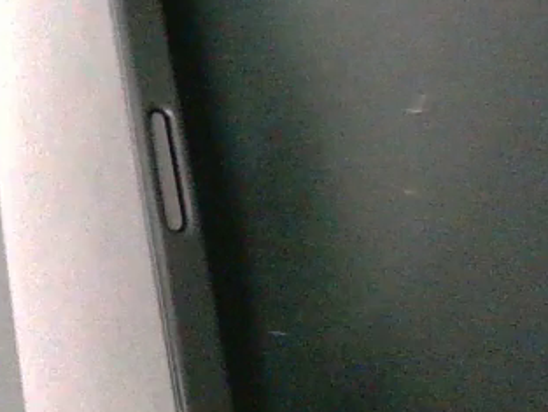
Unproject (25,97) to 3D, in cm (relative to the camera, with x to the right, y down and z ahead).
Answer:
(-4.9, -2.2, 13.3)

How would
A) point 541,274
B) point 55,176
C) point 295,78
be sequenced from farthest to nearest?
1. point 55,176
2. point 295,78
3. point 541,274

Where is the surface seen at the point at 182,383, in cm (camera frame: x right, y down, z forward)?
(-1.1, 2.2, 8.5)

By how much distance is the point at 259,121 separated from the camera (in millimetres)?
102

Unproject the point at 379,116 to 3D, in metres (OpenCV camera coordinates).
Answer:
(0.013, -0.011, 0.088)

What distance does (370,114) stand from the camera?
0.089 meters

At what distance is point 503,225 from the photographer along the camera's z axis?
2.99 inches

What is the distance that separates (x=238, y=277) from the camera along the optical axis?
10.3 cm

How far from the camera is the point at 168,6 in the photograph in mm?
118

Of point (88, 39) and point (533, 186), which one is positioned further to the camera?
point (88, 39)

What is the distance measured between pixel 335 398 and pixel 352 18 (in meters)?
0.049

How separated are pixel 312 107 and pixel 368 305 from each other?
28mm

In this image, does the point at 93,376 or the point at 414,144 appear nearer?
the point at 414,144

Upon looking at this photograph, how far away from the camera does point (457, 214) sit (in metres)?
0.080

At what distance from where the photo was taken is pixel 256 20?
0.104m

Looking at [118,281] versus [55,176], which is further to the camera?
[55,176]

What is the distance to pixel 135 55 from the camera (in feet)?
0.320

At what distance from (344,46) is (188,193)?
2.8 cm

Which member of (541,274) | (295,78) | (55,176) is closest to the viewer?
(541,274)

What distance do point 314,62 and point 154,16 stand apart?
2.5cm

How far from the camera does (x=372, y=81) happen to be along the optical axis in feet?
0.291

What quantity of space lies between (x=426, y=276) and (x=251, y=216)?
30mm

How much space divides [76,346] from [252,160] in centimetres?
4.5
